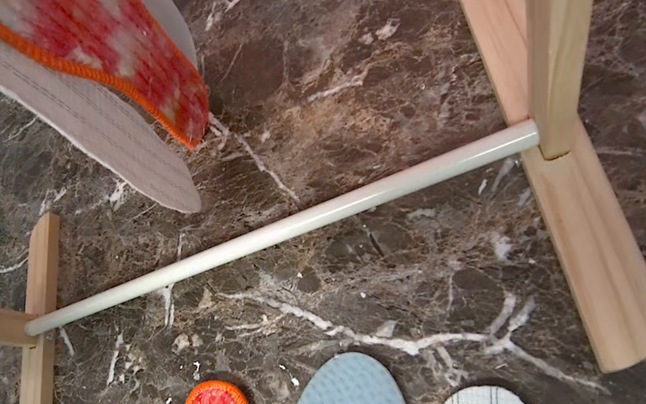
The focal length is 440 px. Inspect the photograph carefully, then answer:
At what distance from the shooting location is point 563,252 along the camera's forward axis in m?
0.229

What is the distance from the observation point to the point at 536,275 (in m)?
0.242

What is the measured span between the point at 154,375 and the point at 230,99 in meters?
0.219

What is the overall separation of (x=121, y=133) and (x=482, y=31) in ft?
0.720

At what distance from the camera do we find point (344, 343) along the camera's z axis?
26.8 cm

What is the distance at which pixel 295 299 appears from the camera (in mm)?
292

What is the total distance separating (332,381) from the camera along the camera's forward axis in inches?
10.08

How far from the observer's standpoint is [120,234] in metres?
0.381

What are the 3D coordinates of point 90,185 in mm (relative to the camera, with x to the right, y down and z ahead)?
(-232, -15, 421)

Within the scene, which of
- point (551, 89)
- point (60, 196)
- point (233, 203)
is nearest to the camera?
point (551, 89)

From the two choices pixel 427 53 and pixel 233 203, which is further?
pixel 233 203

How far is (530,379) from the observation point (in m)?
0.226

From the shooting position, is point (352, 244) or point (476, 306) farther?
point (352, 244)

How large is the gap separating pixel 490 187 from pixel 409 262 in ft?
0.195

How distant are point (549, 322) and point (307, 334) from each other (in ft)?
0.437

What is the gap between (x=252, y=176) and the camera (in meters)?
0.341

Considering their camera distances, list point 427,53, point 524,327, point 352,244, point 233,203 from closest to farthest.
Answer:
point 524,327 < point 352,244 < point 427,53 < point 233,203

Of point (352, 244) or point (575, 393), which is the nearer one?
point (575, 393)

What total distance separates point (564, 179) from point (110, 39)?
25.2cm

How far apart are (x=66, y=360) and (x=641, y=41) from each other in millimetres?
452

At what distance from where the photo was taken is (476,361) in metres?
0.238

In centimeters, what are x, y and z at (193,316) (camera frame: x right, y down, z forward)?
(-9.8, 8.1, 31.9)

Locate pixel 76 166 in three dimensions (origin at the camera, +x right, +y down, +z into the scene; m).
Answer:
(-0.259, -0.034, 0.442)
